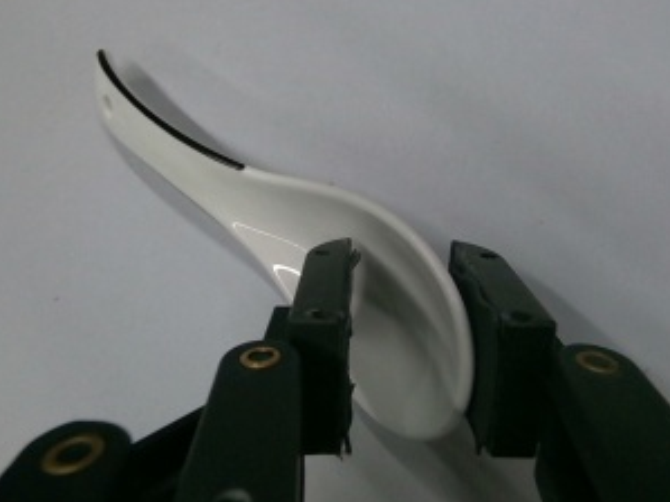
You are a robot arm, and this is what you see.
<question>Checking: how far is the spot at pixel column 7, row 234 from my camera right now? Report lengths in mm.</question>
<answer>140</answer>
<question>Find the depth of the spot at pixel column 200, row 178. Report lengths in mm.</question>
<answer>113</answer>
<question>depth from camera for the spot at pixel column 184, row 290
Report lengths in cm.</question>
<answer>12.5</answer>
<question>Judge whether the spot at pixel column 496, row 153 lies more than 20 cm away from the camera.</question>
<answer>No</answer>
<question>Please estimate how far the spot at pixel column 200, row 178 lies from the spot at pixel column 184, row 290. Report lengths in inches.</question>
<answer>1.2</answer>
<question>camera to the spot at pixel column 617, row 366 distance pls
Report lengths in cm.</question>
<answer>6.5</answer>
